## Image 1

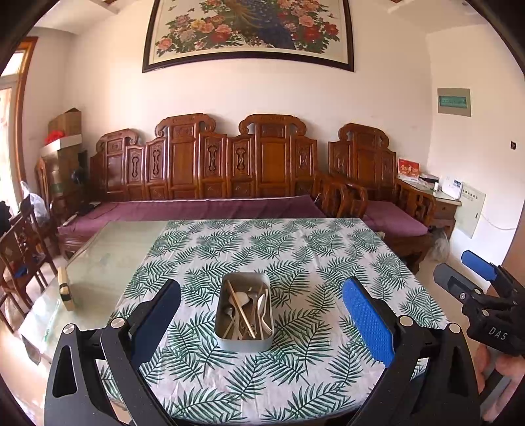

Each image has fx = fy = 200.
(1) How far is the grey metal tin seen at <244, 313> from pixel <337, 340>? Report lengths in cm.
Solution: 22.5 centimeters.
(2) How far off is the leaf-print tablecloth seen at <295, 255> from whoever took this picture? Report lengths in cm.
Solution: 67.6 centimeters.
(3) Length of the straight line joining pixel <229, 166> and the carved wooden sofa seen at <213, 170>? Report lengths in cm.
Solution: 12.2 centimeters.
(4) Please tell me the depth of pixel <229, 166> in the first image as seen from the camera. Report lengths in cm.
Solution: 146.5 centimeters.
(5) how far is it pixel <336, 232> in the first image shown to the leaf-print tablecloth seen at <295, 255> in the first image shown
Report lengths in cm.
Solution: 26.5 centimeters.
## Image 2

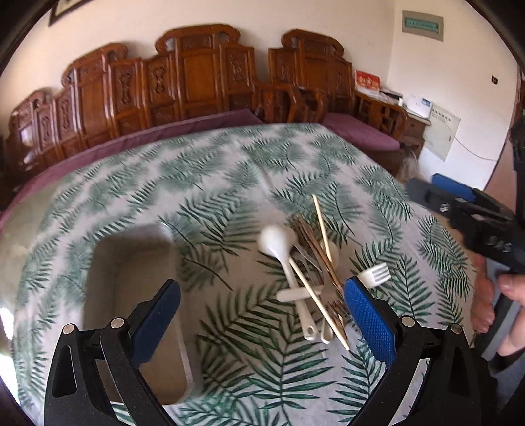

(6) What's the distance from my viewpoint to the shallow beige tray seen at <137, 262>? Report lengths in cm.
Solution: 23.9 centimeters.
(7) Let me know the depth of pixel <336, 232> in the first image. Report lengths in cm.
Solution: 82.9 centimeters.
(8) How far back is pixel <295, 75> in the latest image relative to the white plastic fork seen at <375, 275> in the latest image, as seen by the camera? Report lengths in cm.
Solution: 84.9 centimeters.
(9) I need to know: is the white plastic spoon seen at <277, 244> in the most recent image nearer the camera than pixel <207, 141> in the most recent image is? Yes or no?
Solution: Yes.
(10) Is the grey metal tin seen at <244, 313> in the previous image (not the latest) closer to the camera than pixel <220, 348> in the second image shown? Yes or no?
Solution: No.
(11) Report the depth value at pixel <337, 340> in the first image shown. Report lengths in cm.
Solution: 37.7 centimeters.
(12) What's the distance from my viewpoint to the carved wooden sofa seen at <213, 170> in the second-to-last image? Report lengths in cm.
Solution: 146.5 centimeters.
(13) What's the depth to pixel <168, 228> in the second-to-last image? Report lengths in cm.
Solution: 82.9 centimeters.
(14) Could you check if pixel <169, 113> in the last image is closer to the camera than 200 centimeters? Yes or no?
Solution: Yes.
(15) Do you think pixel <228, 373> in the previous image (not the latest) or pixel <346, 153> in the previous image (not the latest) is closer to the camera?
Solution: Pixel <228, 373> in the previous image (not the latest).
